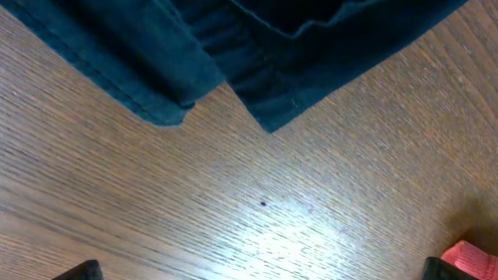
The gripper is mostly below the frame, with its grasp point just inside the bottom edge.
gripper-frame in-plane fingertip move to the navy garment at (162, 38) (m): left: 0.028; up: 0.063
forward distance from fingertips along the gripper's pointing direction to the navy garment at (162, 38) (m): 0.025
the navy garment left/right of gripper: left
